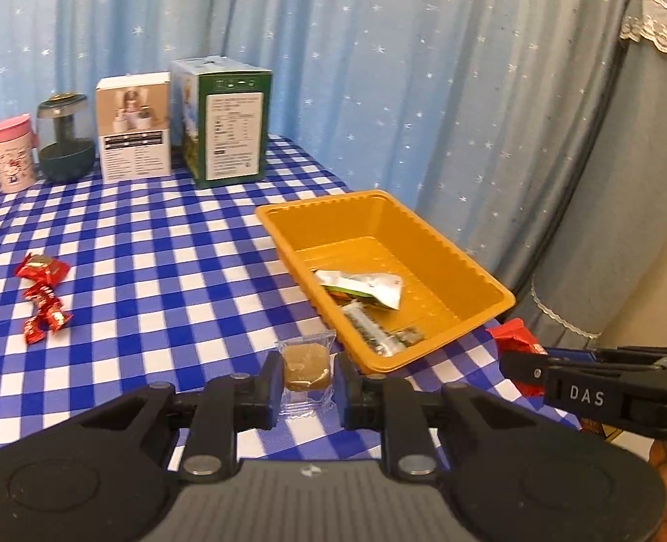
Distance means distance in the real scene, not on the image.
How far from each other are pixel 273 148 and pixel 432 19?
569 mm

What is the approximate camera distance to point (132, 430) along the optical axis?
0.214ft

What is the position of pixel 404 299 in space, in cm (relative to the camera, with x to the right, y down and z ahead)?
(9.0, 3.6, 45.8)

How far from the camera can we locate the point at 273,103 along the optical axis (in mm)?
867

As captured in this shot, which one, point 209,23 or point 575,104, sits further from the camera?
point 575,104

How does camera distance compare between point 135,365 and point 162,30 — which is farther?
point 162,30

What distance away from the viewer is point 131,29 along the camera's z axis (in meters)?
0.656

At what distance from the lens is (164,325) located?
35.6 centimetres

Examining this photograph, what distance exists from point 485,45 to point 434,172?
439 millimetres

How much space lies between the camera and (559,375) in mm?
147

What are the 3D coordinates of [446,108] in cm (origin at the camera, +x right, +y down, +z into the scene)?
(33.9, -47.9, 97.8)

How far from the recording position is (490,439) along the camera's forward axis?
6.6 centimetres

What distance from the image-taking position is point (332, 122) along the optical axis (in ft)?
3.058

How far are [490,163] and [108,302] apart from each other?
1.078 m

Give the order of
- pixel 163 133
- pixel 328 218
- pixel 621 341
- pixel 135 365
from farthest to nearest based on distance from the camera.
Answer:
pixel 621 341
pixel 163 133
pixel 328 218
pixel 135 365

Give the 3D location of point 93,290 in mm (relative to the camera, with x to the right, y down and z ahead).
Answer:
(-284, 23, 369)

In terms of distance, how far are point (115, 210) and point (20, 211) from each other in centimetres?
19.8

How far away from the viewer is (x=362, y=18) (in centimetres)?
74.6

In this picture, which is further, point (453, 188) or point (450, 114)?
point (453, 188)

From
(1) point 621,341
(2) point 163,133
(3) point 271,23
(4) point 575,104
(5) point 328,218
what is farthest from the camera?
(1) point 621,341

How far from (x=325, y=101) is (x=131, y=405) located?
93.7cm

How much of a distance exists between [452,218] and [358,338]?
96.3 cm

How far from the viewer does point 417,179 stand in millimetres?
1130
